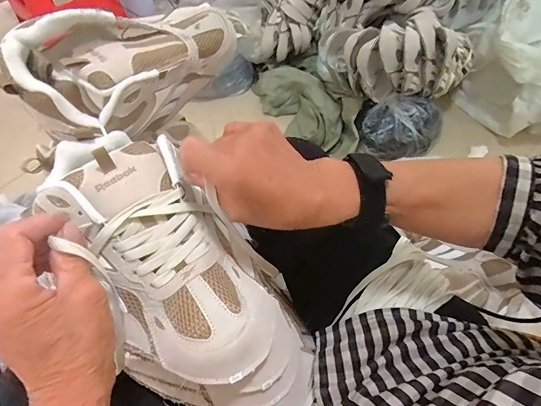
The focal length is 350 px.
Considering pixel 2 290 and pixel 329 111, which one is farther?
pixel 329 111

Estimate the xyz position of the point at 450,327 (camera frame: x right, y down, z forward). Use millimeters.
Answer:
(186, 128, 368)

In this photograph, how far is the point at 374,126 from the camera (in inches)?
42.14

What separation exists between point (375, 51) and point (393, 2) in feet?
0.762

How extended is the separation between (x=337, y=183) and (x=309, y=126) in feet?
2.916

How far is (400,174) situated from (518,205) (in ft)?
0.309

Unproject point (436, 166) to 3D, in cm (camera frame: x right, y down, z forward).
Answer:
(13.5, -2.9, 28.9)

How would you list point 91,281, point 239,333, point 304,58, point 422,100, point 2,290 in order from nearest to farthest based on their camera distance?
point 2,290 < point 91,281 < point 239,333 < point 422,100 < point 304,58

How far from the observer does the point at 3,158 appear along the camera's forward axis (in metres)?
1.220

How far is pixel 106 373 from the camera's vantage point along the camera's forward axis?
21.4 cm

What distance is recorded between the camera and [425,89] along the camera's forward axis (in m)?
1.040

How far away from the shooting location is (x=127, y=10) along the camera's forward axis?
1.782 metres

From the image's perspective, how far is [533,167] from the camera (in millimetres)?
285

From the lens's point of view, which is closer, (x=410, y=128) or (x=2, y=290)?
(x=2, y=290)

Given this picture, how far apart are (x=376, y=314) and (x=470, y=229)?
139mm

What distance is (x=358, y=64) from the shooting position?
95.7 cm

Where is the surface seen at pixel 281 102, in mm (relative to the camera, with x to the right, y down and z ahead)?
(40, -356, 1251)

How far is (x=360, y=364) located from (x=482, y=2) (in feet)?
3.935

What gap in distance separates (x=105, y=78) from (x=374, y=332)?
14.06 inches

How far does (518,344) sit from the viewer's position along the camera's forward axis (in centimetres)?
34.6

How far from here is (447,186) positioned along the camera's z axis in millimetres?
289

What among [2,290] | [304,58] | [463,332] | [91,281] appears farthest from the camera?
[304,58]

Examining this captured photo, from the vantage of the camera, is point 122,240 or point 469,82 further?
point 469,82
